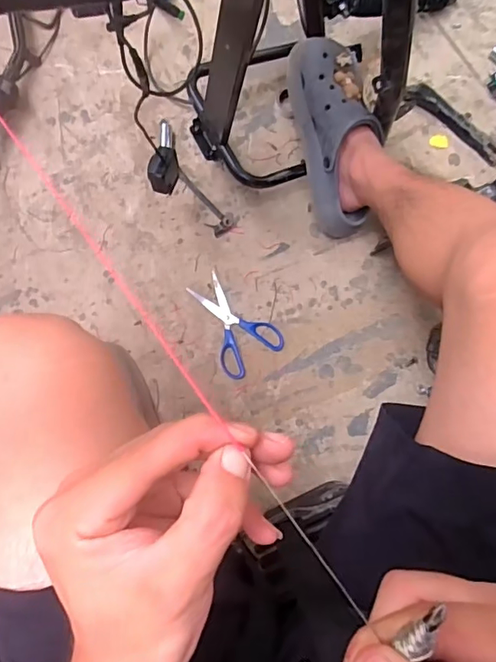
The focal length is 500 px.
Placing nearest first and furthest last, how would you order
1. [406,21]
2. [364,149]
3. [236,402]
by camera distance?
[406,21] < [364,149] < [236,402]

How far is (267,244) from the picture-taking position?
0.765 m

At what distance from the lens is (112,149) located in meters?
0.779

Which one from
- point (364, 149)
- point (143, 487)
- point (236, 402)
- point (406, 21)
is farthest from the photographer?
point (236, 402)

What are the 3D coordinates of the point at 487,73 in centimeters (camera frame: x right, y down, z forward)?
(38.9, -41.7, 80.0)

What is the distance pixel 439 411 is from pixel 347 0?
23.82 inches

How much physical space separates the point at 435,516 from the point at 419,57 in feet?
2.475

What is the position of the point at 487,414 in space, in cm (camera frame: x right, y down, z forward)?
(16.9, 5.8, 35.6)

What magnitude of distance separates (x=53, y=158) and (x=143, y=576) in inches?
29.19

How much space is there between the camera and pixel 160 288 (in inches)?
29.63

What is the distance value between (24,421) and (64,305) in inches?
20.31

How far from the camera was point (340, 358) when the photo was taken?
2.456 ft

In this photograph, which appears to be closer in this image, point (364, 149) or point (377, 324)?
point (364, 149)

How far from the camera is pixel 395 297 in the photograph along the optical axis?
75.9 centimetres

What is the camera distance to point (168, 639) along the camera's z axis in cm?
18.4

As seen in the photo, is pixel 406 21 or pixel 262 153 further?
pixel 262 153

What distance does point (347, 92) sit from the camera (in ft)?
2.145

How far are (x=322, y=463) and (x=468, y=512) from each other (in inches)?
14.99

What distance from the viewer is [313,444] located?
0.733 metres

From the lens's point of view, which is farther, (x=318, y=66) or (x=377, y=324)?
(x=377, y=324)

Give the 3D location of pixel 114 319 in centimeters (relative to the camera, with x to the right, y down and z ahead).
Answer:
(-20.0, -1.8, 74.4)

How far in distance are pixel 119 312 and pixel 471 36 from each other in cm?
72.3

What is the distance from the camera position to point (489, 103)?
0.795 metres
